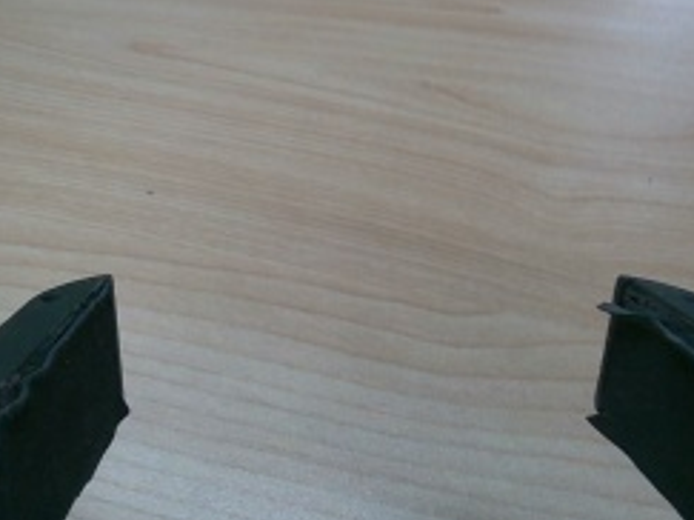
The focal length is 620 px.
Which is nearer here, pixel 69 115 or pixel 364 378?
pixel 364 378

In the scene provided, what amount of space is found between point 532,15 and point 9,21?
0.218m

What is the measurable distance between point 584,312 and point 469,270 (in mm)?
32

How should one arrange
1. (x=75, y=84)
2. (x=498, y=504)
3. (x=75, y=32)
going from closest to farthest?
1. (x=498, y=504)
2. (x=75, y=84)
3. (x=75, y=32)

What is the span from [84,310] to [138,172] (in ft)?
0.406

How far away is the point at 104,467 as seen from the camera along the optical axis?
13.9 centimetres

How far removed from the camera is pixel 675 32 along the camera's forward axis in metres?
0.255

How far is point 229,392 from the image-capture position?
0.152 m

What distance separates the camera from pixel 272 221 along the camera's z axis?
0.187 meters

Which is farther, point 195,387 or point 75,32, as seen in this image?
point 75,32

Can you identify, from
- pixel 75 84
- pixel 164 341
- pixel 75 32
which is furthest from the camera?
pixel 75 32

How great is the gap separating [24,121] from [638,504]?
0.718ft

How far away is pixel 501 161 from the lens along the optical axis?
20.7cm

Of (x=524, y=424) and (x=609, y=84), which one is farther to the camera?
(x=609, y=84)

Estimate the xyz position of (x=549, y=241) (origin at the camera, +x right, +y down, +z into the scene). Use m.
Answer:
(0.059, -0.005, 0.186)

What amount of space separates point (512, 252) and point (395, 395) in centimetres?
5.8

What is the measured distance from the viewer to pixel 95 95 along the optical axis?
22.3 centimetres

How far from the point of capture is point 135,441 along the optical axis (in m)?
0.143

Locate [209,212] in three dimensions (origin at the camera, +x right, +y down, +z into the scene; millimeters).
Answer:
(-42, -14, 189)

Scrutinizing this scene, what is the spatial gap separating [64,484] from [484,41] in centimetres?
22.5

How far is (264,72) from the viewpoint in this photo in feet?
0.764

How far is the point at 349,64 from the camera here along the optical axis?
0.237 metres

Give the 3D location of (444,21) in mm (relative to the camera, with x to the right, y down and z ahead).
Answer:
(39, -97, 257)
